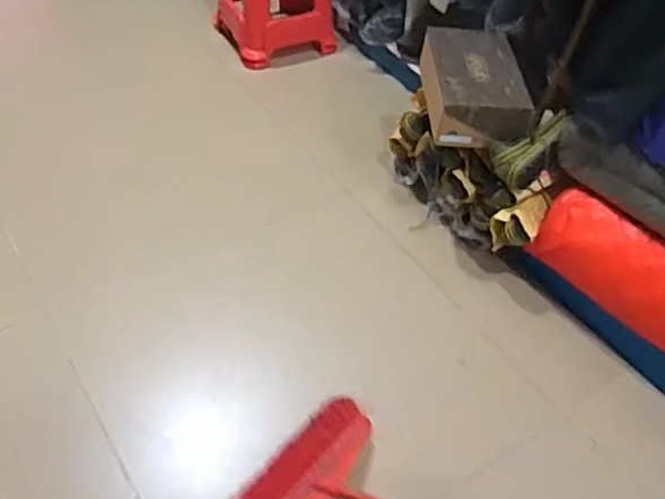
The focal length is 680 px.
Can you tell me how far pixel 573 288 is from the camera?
1516mm

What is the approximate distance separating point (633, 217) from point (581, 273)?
0.577 feet

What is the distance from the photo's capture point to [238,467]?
4.282 ft

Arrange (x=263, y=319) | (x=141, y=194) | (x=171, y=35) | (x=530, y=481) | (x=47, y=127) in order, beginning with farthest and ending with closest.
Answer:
1. (x=171, y=35)
2. (x=47, y=127)
3. (x=141, y=194)
4. (x=263, y=319)
5. (x=530, y=481)

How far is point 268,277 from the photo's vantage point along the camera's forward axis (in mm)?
1623

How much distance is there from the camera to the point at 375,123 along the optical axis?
204.9cm

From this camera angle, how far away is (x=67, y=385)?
1.376 meters

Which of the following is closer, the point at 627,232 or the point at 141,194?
the point at 627,232

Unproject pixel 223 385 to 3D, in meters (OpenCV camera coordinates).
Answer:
(-0.229, 0.288, 1.436)

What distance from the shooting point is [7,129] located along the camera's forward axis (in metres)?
2.098

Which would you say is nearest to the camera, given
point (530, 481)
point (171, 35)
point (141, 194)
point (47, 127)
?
point (530, 481)

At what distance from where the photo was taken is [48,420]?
4.411 feet

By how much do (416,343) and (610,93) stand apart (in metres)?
0.653

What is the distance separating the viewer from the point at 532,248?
1.540m

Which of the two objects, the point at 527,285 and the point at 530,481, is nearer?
the point at 530,481

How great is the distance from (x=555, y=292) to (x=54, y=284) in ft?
3.788

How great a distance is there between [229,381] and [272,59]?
1.259 metres

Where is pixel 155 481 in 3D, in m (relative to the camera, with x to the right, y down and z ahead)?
(-0.326, 0.428, 1.257)

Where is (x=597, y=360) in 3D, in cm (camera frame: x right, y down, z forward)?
(58.6, 24.6, 147.9)

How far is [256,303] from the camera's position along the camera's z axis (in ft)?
5.173

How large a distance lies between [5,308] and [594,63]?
4.428ft

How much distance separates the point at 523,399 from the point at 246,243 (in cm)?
75.0

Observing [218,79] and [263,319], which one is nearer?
[263,319]
